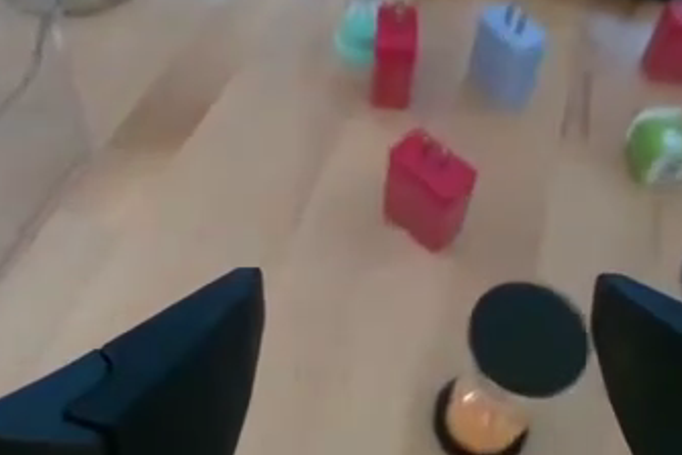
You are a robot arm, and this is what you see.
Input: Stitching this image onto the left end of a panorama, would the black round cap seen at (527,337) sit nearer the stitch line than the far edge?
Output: yes
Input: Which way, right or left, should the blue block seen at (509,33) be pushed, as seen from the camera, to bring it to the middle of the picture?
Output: left
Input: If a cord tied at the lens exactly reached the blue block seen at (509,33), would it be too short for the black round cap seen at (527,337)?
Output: no
